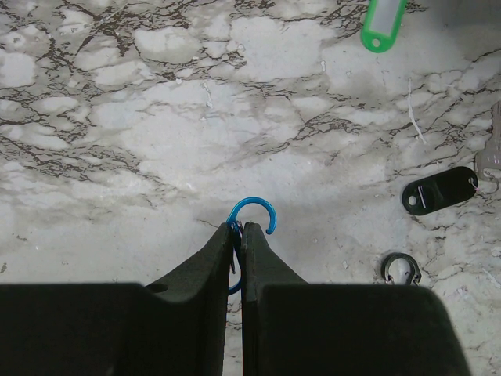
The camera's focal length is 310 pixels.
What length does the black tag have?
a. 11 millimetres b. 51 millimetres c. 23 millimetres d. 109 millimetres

b

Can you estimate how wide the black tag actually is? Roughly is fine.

22 millimetres

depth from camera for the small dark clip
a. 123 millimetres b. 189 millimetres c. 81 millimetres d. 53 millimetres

b

